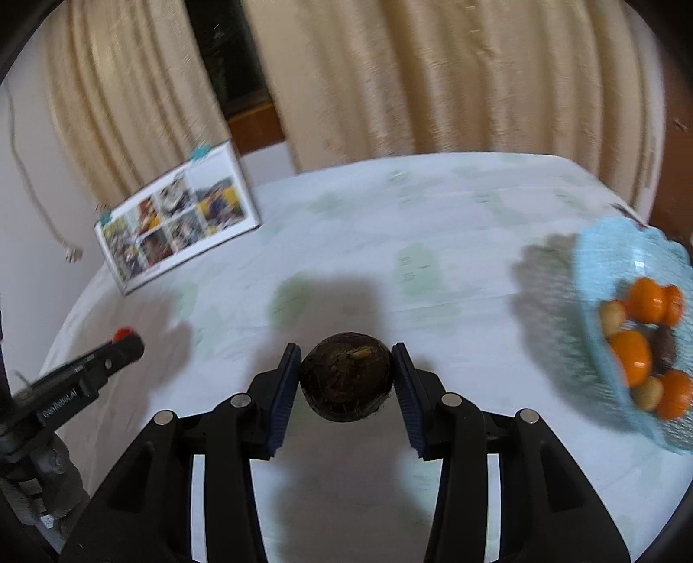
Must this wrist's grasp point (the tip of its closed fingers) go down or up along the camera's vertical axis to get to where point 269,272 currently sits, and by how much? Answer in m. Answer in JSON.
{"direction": "up", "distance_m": 0.050}

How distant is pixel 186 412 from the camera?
176mm

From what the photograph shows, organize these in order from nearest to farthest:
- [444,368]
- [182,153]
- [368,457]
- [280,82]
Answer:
[368,457]
[444,368]
[280,82]
[182,153]

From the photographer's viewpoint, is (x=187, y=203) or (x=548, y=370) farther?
(x=187, y=203)

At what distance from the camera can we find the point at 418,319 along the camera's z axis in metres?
0.20

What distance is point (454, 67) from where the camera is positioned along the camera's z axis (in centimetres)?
44.4

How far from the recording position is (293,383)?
0.326 feet

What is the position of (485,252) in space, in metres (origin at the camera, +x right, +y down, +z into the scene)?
(0.136, -0.030, 0.229)

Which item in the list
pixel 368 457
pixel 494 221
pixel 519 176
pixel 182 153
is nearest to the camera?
pixel 368 457

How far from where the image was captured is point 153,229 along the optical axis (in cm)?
34.0

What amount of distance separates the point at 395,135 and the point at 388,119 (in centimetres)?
4.6

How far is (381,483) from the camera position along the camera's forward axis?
118 mm

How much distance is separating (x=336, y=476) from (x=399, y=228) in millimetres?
247

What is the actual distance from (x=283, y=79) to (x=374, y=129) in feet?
0.78

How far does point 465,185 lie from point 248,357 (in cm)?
34.2

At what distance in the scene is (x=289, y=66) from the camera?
445 millimetres

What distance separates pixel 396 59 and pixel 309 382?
69.2 cm

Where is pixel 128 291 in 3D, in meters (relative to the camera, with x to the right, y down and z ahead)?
(-0.381, 0.013, 0.360)

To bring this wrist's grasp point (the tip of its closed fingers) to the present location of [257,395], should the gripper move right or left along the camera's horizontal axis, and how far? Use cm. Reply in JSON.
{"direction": "left", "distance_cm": 3.0}

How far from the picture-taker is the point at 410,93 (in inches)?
19.89

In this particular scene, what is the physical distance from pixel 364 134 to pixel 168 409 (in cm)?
60.5

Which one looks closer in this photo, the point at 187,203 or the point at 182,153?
the point at 187,203

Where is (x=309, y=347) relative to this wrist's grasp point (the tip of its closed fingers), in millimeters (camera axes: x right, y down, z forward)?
(-28, 13, 74)

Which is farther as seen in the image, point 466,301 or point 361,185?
point 361,185

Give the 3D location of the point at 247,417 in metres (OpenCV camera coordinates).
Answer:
(-0.030, 0.041, 0.071)

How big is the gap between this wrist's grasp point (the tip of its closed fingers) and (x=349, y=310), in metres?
0.09

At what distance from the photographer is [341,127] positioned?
56.4cm
